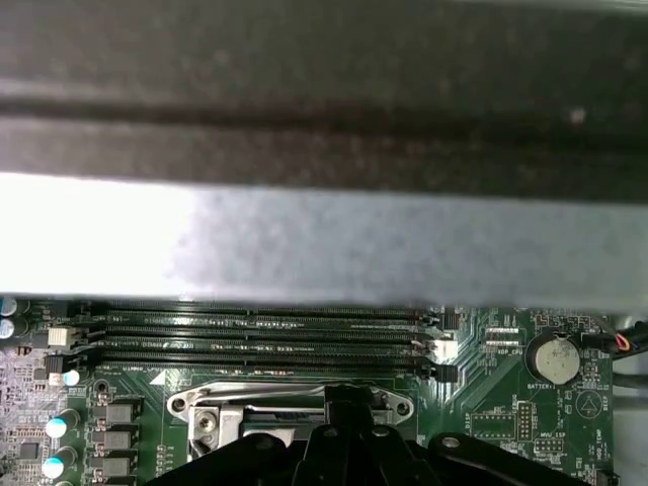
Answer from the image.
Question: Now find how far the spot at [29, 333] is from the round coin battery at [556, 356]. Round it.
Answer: 22 cm

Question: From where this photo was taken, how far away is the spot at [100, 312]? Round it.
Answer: 16 cm

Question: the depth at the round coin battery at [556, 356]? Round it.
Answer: 17 cm

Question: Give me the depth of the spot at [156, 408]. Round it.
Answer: 16 cm

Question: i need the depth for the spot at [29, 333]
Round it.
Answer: 16 cm

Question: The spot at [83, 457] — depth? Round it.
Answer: 16 cm

